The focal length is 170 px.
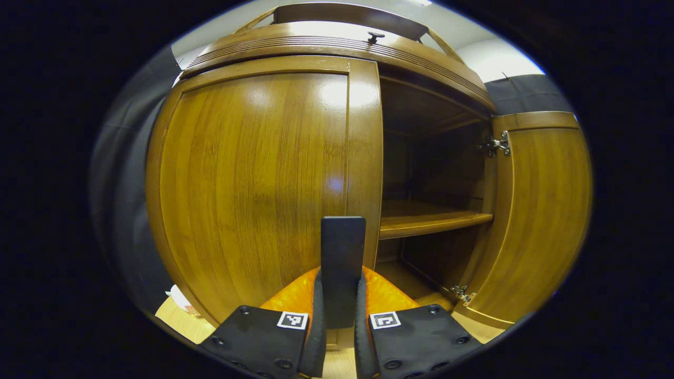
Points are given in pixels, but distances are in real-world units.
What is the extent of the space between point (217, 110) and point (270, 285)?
0.22 metres

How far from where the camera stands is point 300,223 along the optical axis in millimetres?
150

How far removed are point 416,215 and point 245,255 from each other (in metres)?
0.26

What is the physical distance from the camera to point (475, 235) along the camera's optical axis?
25.8 cm

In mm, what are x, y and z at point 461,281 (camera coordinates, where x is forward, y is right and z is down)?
(263, 300, 245)

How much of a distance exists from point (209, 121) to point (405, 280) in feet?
2.06

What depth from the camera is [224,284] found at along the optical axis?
5.47 inches

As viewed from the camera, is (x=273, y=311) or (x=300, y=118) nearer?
(x=273, y=311)

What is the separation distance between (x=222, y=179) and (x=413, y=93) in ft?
0.92

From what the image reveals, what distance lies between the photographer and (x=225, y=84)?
0.12m

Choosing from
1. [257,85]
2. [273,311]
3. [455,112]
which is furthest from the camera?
[455,112]

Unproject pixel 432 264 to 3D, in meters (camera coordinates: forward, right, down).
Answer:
(0.400, 0.286, 0.246)

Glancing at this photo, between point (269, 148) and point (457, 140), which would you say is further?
point (457, 140)

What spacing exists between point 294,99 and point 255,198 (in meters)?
0.11

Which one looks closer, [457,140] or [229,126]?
[229,126]

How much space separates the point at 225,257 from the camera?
0.14 m

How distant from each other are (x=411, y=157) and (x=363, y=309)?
1.811ft

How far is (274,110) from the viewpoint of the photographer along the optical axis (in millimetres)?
135

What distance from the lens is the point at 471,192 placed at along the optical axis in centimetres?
28.1

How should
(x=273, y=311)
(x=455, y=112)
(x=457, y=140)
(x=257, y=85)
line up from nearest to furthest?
(x=273, y=311)
(x=257, y=85)
(x=455, y=112)
(x=457, y=140)

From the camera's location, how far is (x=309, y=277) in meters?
0.12

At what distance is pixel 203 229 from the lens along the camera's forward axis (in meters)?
0.13

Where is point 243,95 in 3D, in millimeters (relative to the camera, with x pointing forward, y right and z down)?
(125, -95, -112)
